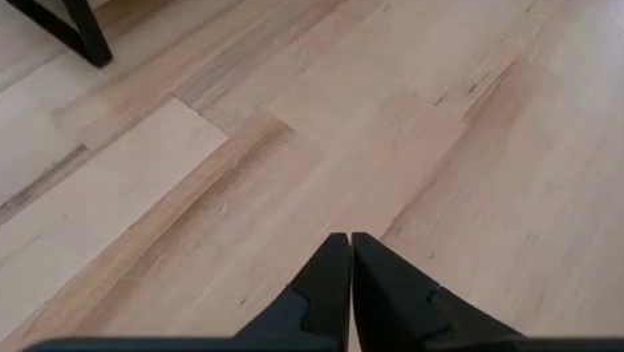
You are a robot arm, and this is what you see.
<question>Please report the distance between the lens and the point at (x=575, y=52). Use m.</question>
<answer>~0.280 m</answer>
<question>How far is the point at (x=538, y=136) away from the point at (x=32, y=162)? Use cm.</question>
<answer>~27.0 cm</answer>
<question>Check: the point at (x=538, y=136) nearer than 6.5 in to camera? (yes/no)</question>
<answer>no</answer>
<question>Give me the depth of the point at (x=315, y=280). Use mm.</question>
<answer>~77 mm</answer>
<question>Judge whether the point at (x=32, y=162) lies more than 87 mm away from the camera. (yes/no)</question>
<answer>yes</answer>
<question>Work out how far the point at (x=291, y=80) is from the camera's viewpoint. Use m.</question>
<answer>~0.252 m</answer>
